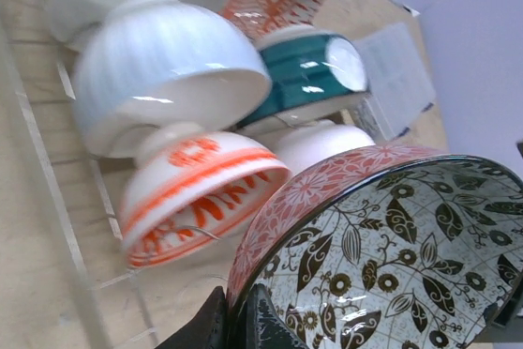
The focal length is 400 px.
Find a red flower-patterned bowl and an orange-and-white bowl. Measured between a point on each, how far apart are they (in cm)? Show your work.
Red flower-patterned bowl: pixel (385, 245), depth ≈ 17.5 cm
Orange-and-white bowl: pixel (209, 174), depth ≈ 20.2 cm
Offset across the image ≈ 8.7 cm
Depth offset = 20.2 − 17.5 = 2.7 cm
Distance = √(offset across the image² + depth offset²) = √(8.7² + 2.7²) = 9.1 cm
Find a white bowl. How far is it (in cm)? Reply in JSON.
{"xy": [171, 68], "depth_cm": 20.1}
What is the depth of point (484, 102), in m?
0.735
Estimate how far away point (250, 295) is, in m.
0.121
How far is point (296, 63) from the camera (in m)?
0.262
